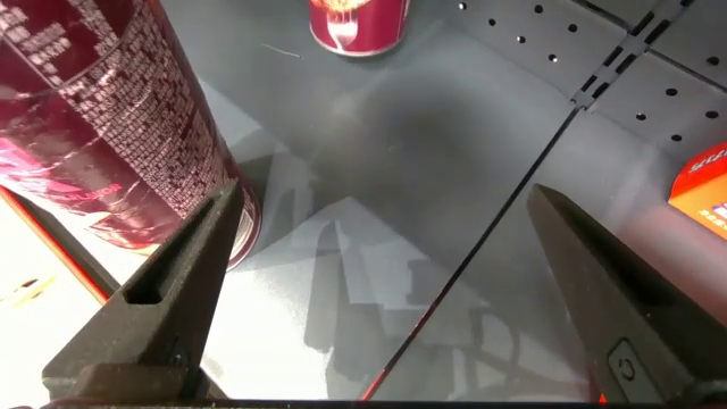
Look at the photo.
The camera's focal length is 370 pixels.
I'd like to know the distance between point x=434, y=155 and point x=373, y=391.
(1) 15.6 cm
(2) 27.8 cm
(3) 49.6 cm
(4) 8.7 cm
1

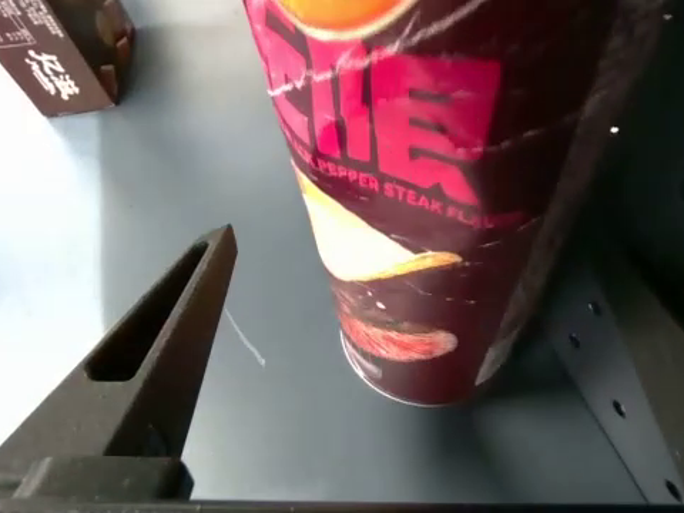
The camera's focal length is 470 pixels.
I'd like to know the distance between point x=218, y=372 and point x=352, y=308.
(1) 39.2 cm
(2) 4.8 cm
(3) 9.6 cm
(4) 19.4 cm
3

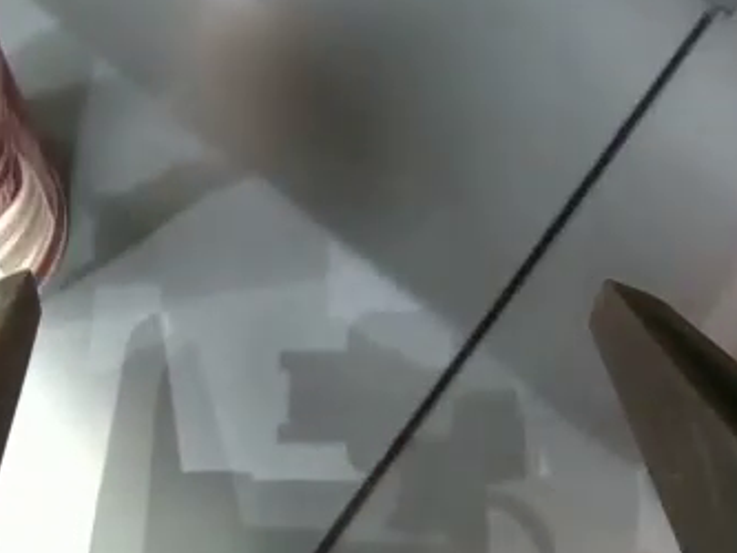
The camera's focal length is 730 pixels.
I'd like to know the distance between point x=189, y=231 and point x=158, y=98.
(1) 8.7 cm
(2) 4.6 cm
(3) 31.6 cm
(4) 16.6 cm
2

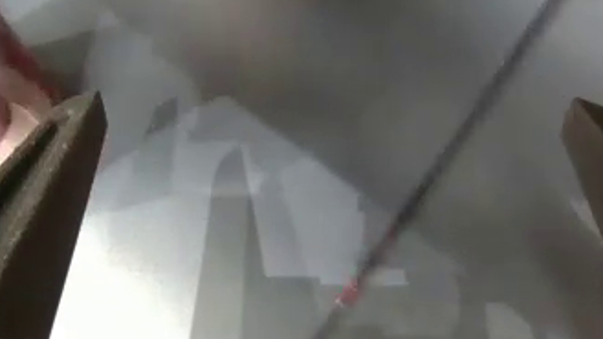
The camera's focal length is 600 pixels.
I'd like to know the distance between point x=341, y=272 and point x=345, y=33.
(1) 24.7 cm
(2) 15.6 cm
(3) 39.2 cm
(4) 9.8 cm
4

